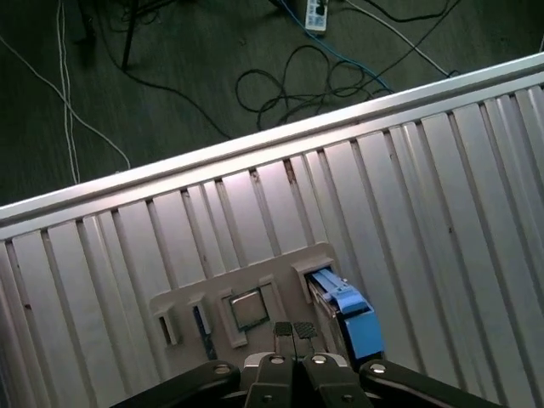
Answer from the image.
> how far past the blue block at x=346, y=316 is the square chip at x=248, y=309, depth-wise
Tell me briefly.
5.4 inches, approximately.
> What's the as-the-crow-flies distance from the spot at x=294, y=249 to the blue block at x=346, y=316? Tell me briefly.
I'd say 6.4 inches.
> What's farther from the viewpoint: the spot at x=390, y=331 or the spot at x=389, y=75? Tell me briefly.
I think the spot at x=389, y=75.
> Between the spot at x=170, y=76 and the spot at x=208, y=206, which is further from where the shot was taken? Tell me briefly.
The spot at x=170, y=76, I'd say.
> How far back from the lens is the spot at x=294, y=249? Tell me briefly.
Close to 14.9 inches.
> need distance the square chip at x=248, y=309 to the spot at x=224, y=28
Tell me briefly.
Somewhere around 46.0 inches.
